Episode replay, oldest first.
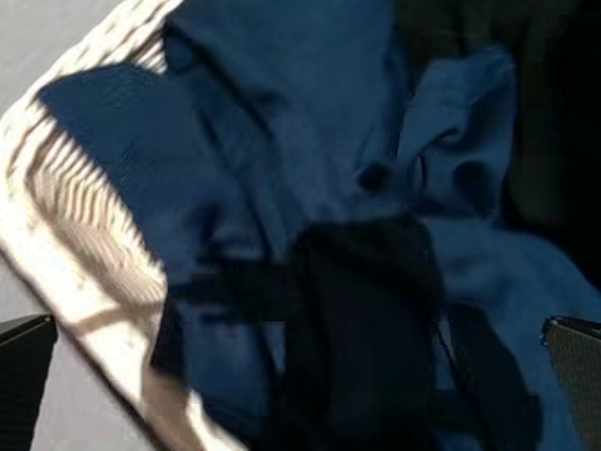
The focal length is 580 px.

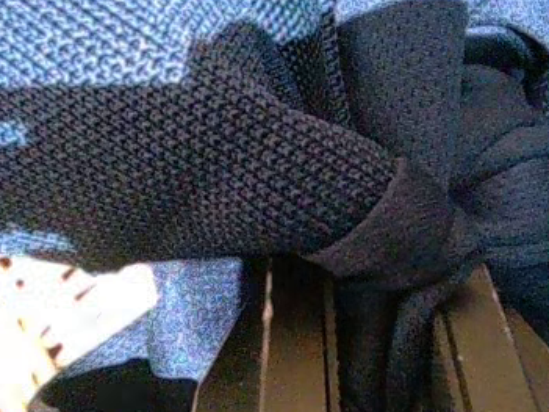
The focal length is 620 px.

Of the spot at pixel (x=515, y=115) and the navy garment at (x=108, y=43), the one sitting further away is the spot at pixel (x=515, y=115).
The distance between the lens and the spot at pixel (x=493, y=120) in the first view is 0.217 metres.
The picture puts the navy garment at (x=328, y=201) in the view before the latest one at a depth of 0.206 metres.
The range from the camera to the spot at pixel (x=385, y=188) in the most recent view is 0.071 metres.
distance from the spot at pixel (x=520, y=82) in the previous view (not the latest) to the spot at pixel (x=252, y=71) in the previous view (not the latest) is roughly 0.096 metres
